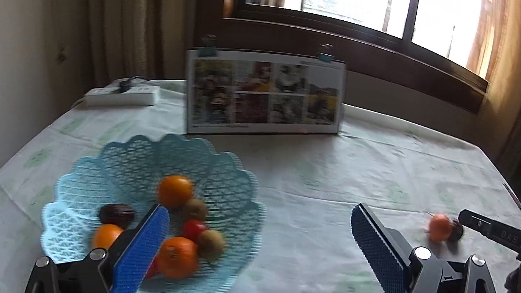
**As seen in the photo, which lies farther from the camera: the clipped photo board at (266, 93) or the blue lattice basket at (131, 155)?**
The clipped photo board.

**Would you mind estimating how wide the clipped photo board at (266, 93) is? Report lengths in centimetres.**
14.0 centimetres.

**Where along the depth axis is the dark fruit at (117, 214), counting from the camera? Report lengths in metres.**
0.181 metres.

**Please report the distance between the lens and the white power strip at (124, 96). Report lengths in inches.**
17.0 inches.

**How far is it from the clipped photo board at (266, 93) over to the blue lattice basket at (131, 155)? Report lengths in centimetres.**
24.0 centimetres.

